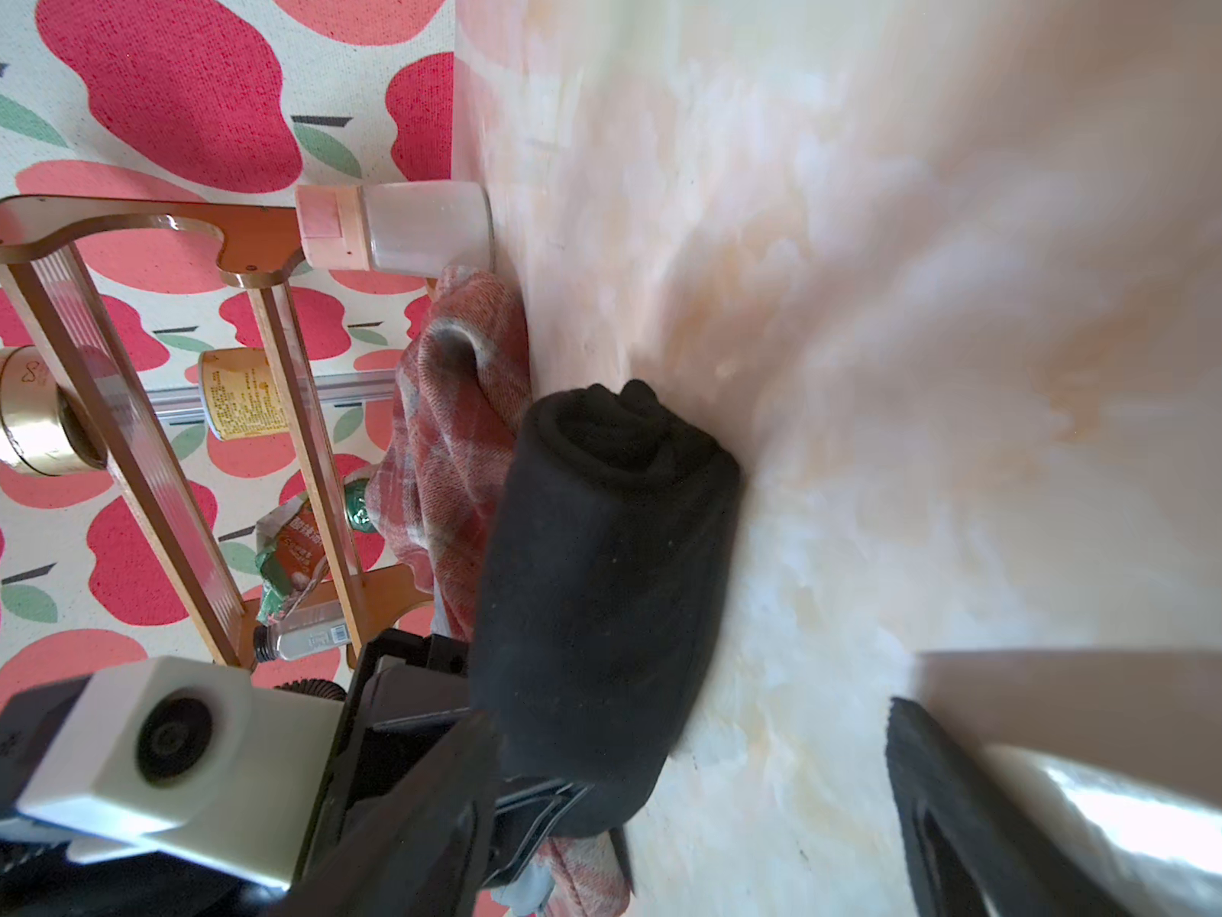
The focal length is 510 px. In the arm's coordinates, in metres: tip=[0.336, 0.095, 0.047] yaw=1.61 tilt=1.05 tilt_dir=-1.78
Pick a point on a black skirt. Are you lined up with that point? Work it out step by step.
Black skirt: at (609, 571)
Going straight down, the gripper lands at: (838, 667)
Offset right in the picture ≈ -0.037 m
Offset up in the picture ≈ 0.015 m
Picture right, in the arm's axes = (cos(yaw), sin(yaw)) = (cos(1.61), sin(1.61)) = (-0.039, 0.999)
Picture up, in the arm's axes = (-sin(yaw), cos(yaw)) = (-0.999, -0.039)
Move = offset right × picture right + offset up × picture up = -0.037 × (-0.039, 0.999) + 0.015 × (-0.999, -0.039) = (-0.014, -0.038) m
Goal = tip + move = (0.336, 0.095) + (-0.014, -0.038) = (0.322, 0.057) m
Length of the move = √((-0.014)² + (-0.038)²) = 0.040 m
Lined up (within 0.02 m)? 0.040 ≥ 0.02, so no
